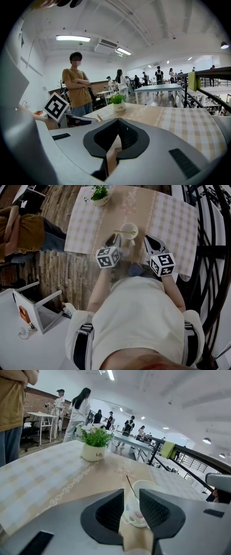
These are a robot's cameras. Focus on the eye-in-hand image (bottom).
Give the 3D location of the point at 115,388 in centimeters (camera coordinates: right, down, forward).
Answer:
(-16.7, -331.4, 246.5)

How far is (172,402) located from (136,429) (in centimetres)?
225.5

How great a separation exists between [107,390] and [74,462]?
3.99 m

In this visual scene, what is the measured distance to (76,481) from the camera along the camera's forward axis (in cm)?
23.5

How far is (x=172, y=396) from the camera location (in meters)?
1.72

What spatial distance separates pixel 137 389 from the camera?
2286mm

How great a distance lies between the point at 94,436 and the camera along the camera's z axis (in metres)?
0.32

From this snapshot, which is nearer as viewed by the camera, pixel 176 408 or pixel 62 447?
pixel 62 447

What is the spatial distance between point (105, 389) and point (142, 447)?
3.47 m

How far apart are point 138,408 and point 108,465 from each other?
11.760ft

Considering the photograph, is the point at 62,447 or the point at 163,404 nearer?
the point at 62,447

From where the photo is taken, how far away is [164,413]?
8.313ft

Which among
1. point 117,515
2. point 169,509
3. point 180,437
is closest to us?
point 169,509

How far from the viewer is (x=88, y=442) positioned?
1.100 feet

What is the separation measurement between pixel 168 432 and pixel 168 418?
35.67 inches

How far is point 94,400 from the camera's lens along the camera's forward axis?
9.967 ft

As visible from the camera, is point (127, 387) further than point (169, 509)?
Yes

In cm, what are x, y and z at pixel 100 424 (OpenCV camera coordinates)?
(-7.9, -17.8, 33.6)

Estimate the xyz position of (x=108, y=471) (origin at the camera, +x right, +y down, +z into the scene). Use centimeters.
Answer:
(-3.1, 4.1, 33.1)

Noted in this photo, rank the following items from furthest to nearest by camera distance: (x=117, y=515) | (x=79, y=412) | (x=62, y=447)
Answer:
(x=79, y=412) → (x=62, y=447) → (x=117, y=515)

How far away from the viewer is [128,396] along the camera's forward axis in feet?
8.41

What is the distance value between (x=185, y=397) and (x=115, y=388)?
3027 mm

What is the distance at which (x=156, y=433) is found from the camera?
3.38 metres
